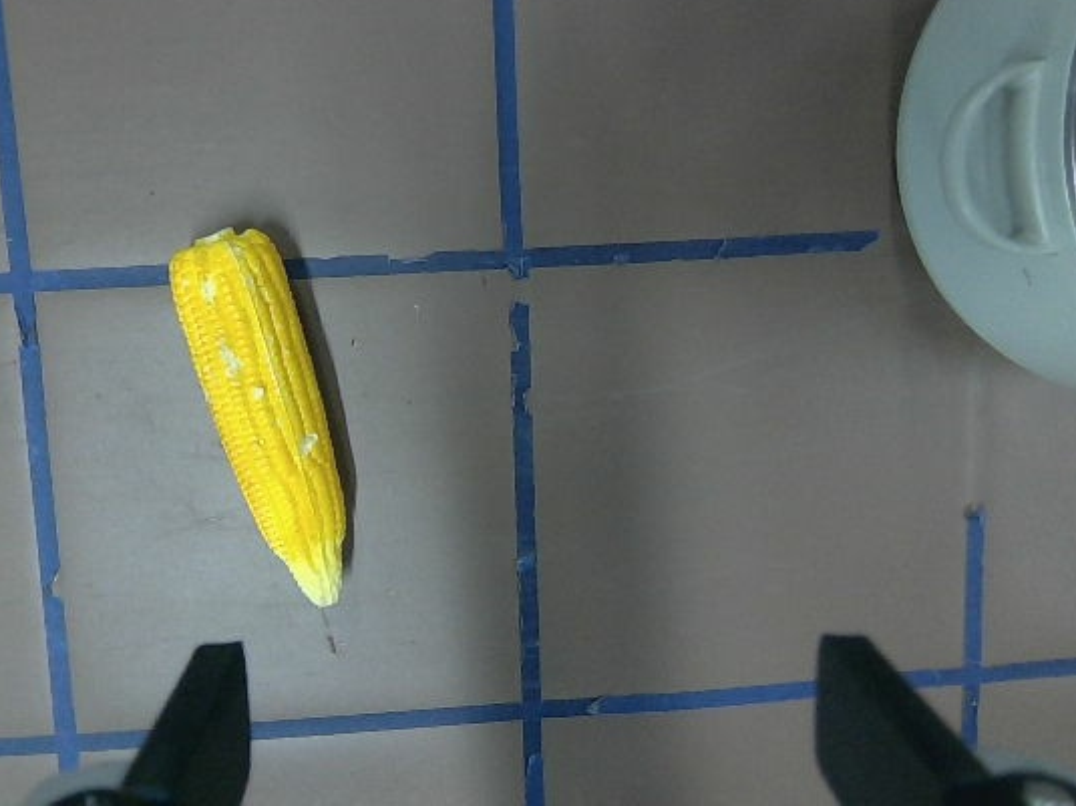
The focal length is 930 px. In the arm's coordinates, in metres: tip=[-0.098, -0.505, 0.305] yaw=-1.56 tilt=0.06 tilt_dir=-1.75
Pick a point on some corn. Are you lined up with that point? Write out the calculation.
Corn: pixel (234, 302)
Going straight down, the gripper lands at: (442, 369)
Error right in the picture ≈ -0.094 m
Error up in the picture ≈ 0.040 m
Picture right, in the arm's axes = (cos(yaw), sin(yaw)) = (cos(-1.56), sin(-1.56)) = (0.011, -1.000)
Picture up, in the arm's axes = (-sin(yaw), cos(yaw)) = (1.000, 0.011)
Move = error right × picture right + error up × picture up = -0.094 × (0.011, -1.000) + 0.040 × (1.000, 0.011) = (0.039, 0.094) m
New position = tip + move = (-0.098, -0.505) + (0.039, 0.094) = (-0.059, -0.411) m
Length of the move = √(0.039² + 0.094²) = 0.102 m
Lined up (within 0.02 m)? 0.102 ≥ 0.02, so no
